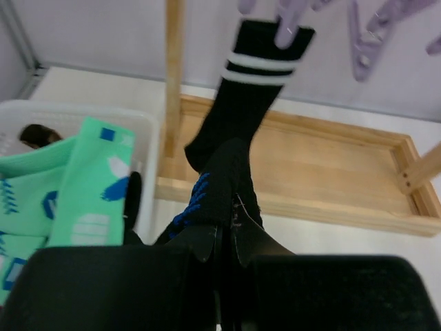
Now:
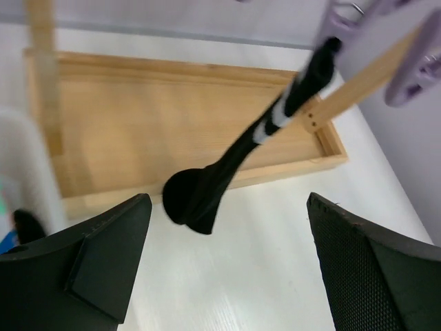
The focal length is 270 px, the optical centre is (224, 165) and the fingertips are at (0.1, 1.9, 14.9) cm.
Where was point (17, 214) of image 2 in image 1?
[134, 172]
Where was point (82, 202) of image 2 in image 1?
[170, 182]
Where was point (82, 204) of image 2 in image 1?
[170, 184]
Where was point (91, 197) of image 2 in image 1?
[178, 181]
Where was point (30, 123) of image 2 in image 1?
[156, 123]
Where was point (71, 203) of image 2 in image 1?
[163, 180]
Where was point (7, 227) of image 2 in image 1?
[126, 174]
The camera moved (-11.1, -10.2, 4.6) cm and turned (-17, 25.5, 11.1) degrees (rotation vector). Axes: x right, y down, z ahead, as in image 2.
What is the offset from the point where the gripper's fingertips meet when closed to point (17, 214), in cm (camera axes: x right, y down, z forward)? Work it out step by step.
Match in image 1: (134, 172)
Lens distortion: small
Without the rotation = (134, 172) rotated by (17, -25.5, -11.1) degrees = (-47, 117)
Parallax in y = 117 - 214 = -97 px
Pixels from centre = 117 - 165 = -48 px
Depth = (focal length * move down - pixels from centre * move ahead) / parallax = (270 * (-10.2) - (-48) * 4.6) / (-97) = (-2754 - (-220.8)) / (-97) = -2533.2 / (-97) = 26.1 cm
Right of the camera ~ -20.3 cm
Down from the camera ~ 4.7 cm
From the fingertips = (right, down, depth) - fingertips = (-20.3, 4.7, 26.1) - (0.1, 1.9, 14.9) = (-20.4, 2.8, 11.2) cm
Between the fingers? no
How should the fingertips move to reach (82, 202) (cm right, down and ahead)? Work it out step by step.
Match in image 1: (170, 182)
Lens distortion: small
Without the rotation = (170, 182) rotated by (17, -25.5, -11.1) degrees = (16, 121)
Parallax in y = 121 - 202 = -81 px
Pixels from centre = 121 - 165 = -44 px
Depth = (focal length * move down - pixels from centre * move ahead) / parallax = (270 * (-10.2) - (-44) * 4.6) / (-81) = (-2754 - (-202.4)) / (-81) = -2551.6 / (-81) = 31.5 cm
Right of the camera = (x - centre x) * depth / focal length = (82 - 224) * 31.5 / 270 = -16.6 cm
Down from the camera = (y - centre y) * depth / focal length = (202 - 165) * 31.5 / 270 = 4.3 cm
From the fingertips = (right, down, depth) - fingertips = (-16.6, 4.3, 31.5) - (0.1, 1.9, 14.9) = (-16.7, 2.4, 16.6) cm
Between the fingers? no
